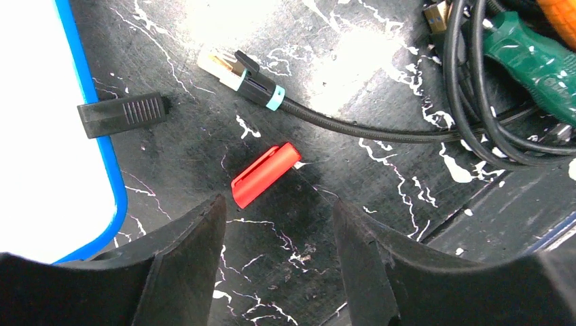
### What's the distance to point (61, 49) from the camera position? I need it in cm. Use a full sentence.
Measured from the camera, point (61, 49) is 10.9 centimetres away.

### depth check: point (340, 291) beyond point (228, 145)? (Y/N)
Y.

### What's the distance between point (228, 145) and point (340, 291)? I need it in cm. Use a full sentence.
The straight-line distance between point (228, 145) and point (340, 291) is 12.3 centimetres.

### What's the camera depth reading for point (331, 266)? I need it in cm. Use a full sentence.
Point (331, 266) is at a depth of 18.9 centimetres.

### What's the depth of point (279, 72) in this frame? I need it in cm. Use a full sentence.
The z-distance from the camera to point (279, 72) is 14.6 centimetres.

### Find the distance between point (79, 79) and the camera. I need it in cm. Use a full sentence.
Seen from the camera, point (79, 79) lies at a depth of 11.3 centimetres.

